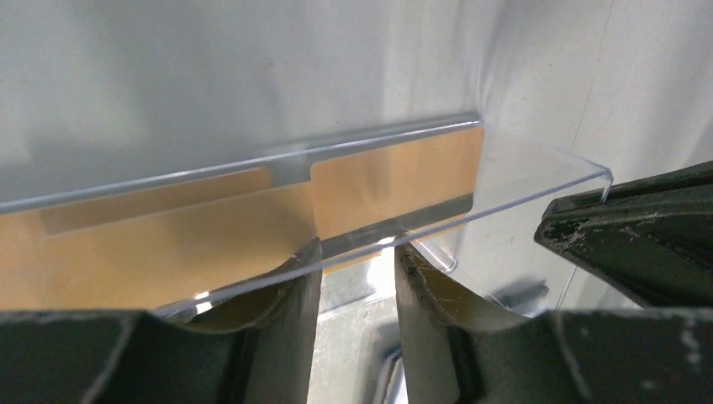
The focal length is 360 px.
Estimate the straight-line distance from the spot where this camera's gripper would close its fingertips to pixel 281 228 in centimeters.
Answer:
3.1

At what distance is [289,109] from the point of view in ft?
0.409

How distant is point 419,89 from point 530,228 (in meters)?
0.138

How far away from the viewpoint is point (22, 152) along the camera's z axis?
96 millimetres

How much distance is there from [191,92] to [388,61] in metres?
0.069

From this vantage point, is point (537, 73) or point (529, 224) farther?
point (529, 224)

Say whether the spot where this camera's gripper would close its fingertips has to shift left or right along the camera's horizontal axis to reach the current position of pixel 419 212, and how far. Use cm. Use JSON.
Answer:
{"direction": "right", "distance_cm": 3.1}

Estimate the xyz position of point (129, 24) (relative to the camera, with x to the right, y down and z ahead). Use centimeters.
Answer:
(-6.0, -4.7, 9.4)

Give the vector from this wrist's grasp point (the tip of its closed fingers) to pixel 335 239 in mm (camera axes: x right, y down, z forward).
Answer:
(-9, -3, 8)

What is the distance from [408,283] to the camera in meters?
0.107

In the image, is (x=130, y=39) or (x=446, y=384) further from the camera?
(x=130, y=39)

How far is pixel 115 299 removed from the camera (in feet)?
0.399

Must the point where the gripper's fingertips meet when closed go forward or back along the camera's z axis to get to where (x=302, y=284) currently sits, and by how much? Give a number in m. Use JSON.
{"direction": "back", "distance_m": 0.045}

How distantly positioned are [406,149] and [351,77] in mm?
41

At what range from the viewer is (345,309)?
0.187 meters

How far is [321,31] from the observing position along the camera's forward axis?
117 millimetres

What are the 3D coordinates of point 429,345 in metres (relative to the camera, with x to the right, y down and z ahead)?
(0.015, 0.030, 0.076)

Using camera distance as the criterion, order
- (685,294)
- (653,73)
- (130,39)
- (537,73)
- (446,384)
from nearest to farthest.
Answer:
(446,384) → (130,39) → (685,294) → (537,73) → (653,73)

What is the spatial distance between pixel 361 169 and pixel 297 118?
1.39 inches

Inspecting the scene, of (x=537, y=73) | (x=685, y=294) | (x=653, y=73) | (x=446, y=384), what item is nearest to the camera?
(x=446, y=384)

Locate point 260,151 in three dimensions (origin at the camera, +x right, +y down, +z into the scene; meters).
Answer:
(-0.035, -0.018, 0.127)

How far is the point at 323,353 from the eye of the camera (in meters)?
0.195

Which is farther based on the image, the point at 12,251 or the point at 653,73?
the point at 653,73

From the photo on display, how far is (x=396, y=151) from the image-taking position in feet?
0.504

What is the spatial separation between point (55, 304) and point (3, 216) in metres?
0.031

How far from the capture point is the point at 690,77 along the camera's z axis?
0.238 m
